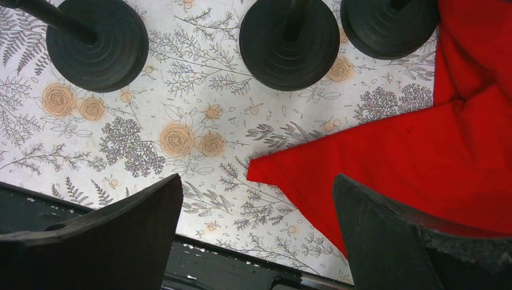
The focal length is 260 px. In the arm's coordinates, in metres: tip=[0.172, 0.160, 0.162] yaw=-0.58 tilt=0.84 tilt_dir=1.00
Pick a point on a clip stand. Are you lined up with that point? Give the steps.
Clip stand: pixel (288, 28)
Going straight down, the gripper lands at: (260, 159)
Offset right in the picture ≈ 0.029 m
Offset up in the picture ≈ 0.133 m
Picture right, in the arm's axes = (cos(yaw), sin(yaw)) = (cos(-0.58), sin(-0.58)) = (0.836, -0.548)
Picture up, in the arm's axes = (-sin(yaw), cos(yaw)) = (0.548, 0.836)
Move = offset right · picture right + offset up · picture up = 0.029 · (0.836, -0.548) + 0.133 · (0.548, 0.836) = (0.097, 0.095) m
Goal = tip + move = (0.172, 0.160) + (0.097, 0.095) = (0.269, 0.255) m
Distance to move = √(0.097² + 0.095²) = 0.136 m
Lined up (within 0.02 m)? 0.136 ≥ 0.02, so no
